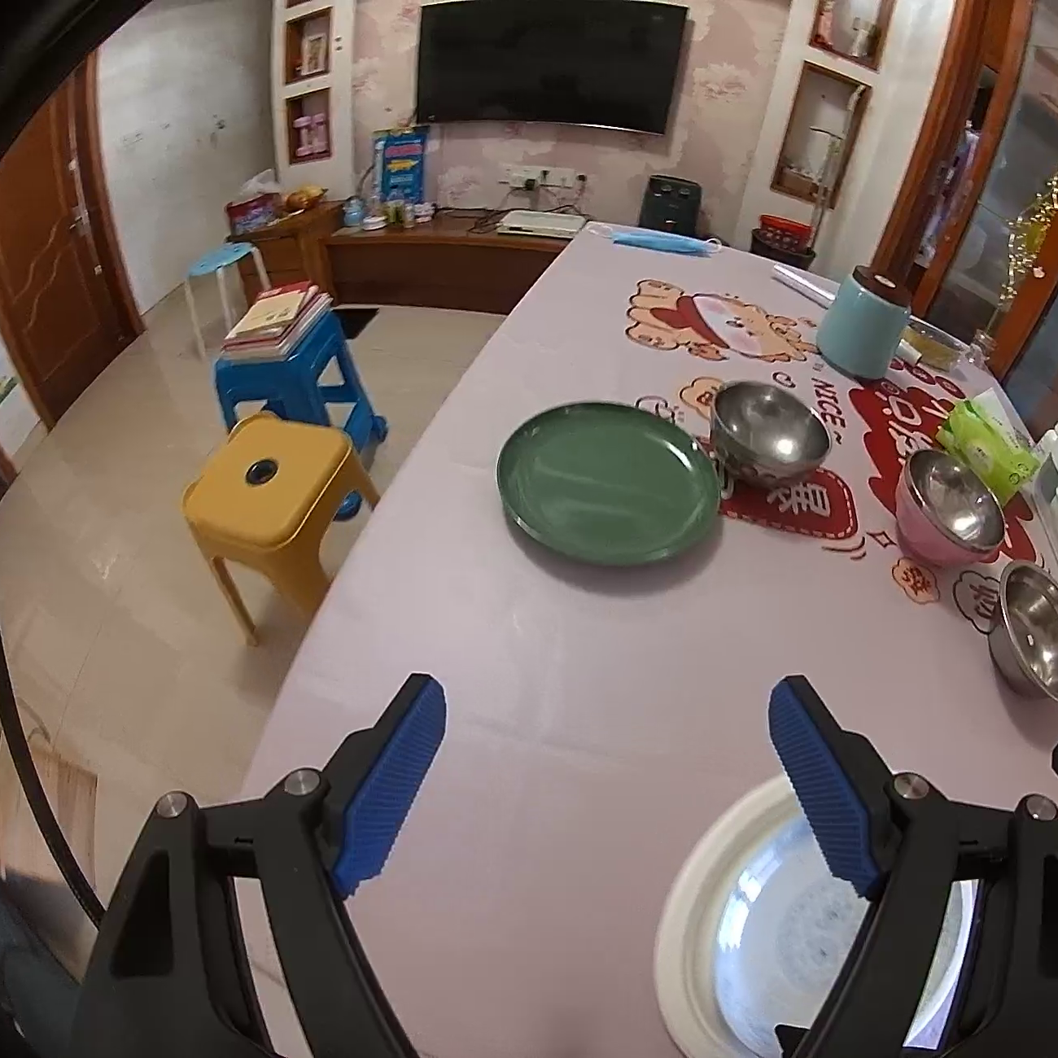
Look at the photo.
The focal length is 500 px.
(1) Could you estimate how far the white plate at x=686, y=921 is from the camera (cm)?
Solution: It's about 21.0 cm away.
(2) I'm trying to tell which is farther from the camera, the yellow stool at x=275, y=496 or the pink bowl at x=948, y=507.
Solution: The yellow stool is farther.
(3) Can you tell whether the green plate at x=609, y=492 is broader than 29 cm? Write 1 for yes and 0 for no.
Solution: 0
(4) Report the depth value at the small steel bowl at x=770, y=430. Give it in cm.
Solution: Roughly 42.9 cm.
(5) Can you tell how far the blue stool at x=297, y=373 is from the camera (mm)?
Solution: The camera is 929 mm from the blue stool at x=297, y=373.
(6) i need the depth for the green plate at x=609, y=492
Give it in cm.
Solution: Depth: 39.8 cm.
